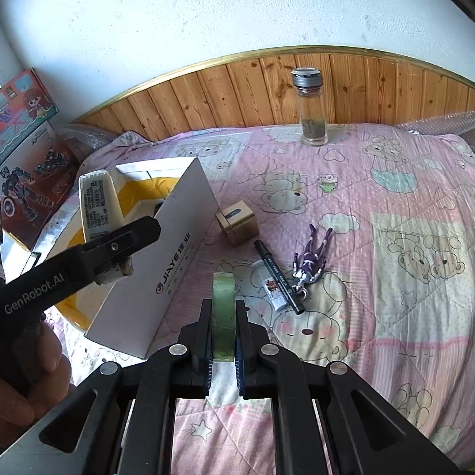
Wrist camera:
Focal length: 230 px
<question>0.9 inches wide hole, the small brown box located at 237,220 pass or not
True or false?</question>
<answer>false</answer>
<question>Does a 0.9 inches opening suffice to grasp the green tape roll located at 223,284 across its width? True or false?</question>
<answer>true</answer>
<question>dist the green tape roll located at 223,284 to the small brown box located at 237,220?</question>
<answer>9 inches</answer>
